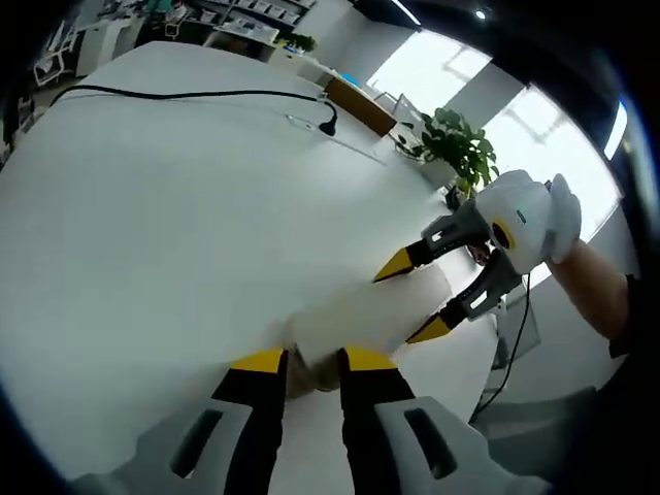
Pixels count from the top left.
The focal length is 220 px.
Question: Nearer to camera: the surface at 318,76, or the surface at 211,212?
Answer: the surface at 211,212

Question: Looking at this photo, is the surface at 276,222 or the surface at 201,374 farther from where the picture was taken?
Answer: the surface at 276,222

Question: I want to know how far the surface at 464,304 is from the camera. A rough figure will do.
Answer: approximately 7 inches

Question: How far does the surface at 305,400 lie from the point of view of this shot? A rough figure will do.
Answer: approximately 5 inches

Question: camera to the surface at 228,177 distance pls
A rough figure will do.
Answer: approximately 8 inches

